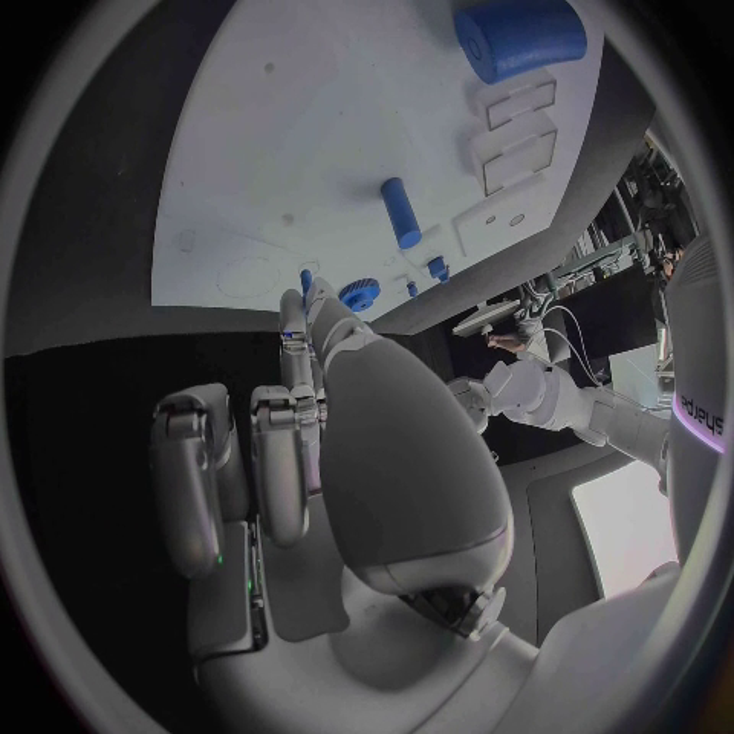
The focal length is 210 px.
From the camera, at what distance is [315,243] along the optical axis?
16.5 cm

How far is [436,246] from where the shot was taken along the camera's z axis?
0.743 ft

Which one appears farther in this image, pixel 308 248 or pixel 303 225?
pixel 308 248

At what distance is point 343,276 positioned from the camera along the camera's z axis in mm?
233

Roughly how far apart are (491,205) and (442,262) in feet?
0.29

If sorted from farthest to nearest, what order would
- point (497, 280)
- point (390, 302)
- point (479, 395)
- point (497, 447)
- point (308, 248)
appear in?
point (497, 447) → point (497, 280) → point (390, 302) → point (479, 395) → point (308, 248)

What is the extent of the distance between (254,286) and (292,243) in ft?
0.21

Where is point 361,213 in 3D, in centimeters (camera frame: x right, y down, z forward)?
(0.0, -10.0, 15.0)

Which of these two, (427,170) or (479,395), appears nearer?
(427,170)

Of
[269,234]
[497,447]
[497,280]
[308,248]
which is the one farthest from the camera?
[497,447]

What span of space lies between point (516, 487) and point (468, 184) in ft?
9.43

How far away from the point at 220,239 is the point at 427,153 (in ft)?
0.50

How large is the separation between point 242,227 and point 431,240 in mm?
195

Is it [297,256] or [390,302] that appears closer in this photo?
[297,256]

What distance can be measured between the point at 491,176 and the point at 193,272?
245 millimetres

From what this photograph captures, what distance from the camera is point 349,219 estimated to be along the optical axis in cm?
15.2

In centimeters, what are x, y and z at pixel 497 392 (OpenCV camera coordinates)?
(21.3, 3.2, 28.0)

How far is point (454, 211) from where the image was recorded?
0.576ft

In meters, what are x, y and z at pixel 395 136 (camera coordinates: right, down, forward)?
(0.020, -0.112, 0.094)

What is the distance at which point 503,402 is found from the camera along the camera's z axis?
0.28m

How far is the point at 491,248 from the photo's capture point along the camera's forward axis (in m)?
0.27

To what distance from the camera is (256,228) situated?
12.2cm

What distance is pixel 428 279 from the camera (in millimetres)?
318
